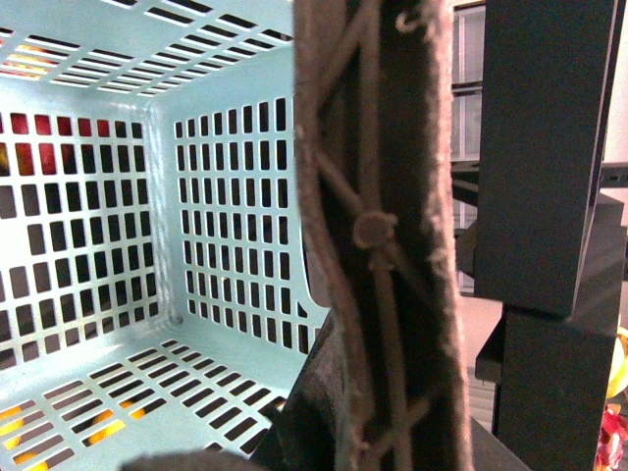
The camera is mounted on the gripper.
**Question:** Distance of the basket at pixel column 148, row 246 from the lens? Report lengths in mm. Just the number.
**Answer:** 352

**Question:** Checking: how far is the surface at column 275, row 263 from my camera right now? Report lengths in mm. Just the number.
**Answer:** 313

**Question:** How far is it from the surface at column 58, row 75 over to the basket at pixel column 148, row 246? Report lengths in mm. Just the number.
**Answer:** 151

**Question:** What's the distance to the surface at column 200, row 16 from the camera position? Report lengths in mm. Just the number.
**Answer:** 195

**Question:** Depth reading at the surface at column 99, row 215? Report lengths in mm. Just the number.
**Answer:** 312

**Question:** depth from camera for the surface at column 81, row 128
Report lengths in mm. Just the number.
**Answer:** 292

